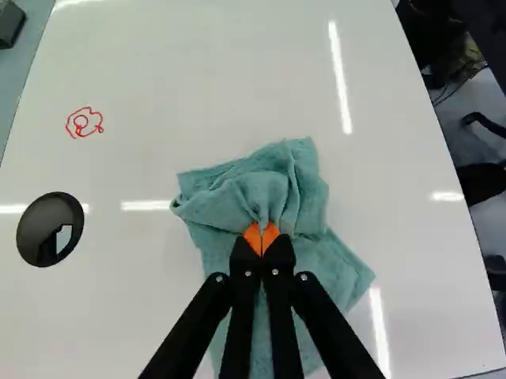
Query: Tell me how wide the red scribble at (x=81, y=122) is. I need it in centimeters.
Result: 5.4 cm.
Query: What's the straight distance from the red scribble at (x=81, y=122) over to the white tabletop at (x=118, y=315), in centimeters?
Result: 25.5 cm.
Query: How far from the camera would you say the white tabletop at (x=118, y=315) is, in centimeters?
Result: 19.6 cm.
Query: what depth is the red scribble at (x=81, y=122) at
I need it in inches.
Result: 10.0 in.
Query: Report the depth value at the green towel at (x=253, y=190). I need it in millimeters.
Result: 161 mm.
